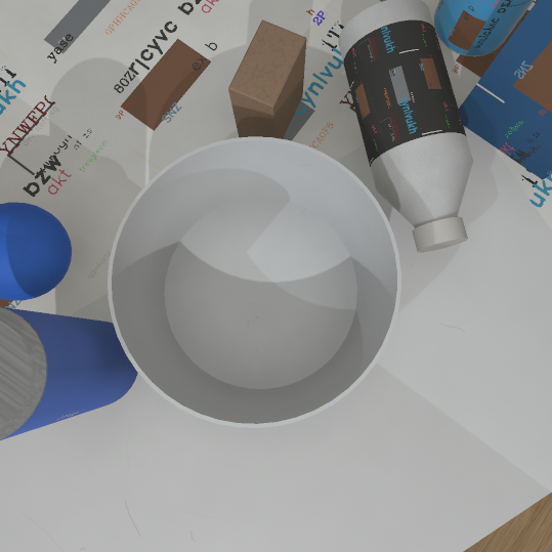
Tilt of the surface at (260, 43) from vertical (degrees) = 90
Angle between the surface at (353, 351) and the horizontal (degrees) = 79
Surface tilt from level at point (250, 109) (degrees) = 90
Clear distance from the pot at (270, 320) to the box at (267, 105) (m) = 0.019
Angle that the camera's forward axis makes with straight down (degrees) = 8
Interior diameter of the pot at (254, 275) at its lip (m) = 0.146
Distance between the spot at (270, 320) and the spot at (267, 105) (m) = 0.131
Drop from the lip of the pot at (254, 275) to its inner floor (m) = 0.068
